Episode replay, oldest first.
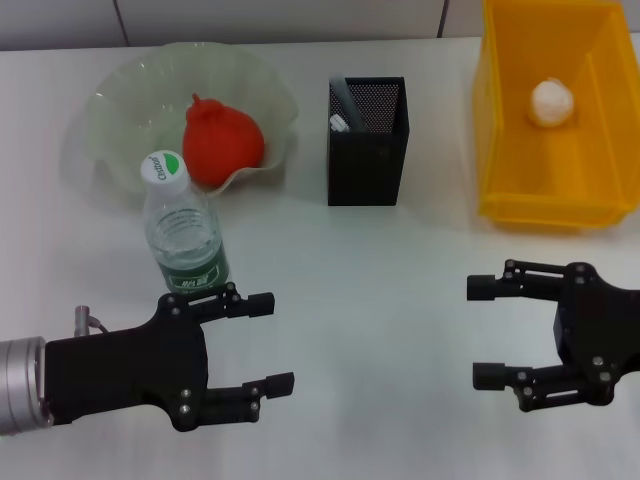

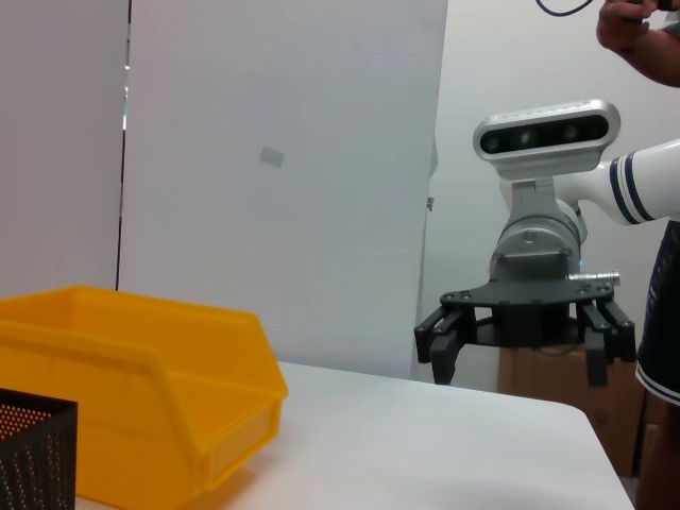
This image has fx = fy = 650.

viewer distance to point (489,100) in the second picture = 2570mm.
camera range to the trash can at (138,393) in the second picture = 421mm.
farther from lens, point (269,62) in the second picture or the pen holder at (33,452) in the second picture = Point (269,62) in the second picture.
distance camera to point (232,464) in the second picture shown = 452mm.
